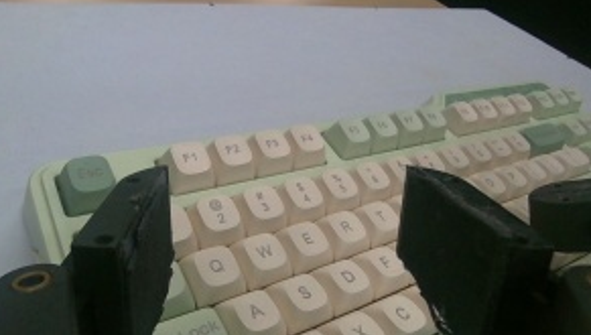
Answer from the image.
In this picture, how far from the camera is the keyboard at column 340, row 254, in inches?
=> Its depth is about 6.5 in.
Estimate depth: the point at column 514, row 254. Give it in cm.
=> The point at column 514, row 254 sits about 7.2 cm away.
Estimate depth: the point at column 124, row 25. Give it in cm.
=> It's about 31.3 cm away.
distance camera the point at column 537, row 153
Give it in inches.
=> Close to 10.5 in.
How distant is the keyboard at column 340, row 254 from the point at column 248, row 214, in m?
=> approx 0.037 m
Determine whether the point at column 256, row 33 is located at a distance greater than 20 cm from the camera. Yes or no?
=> Yes.
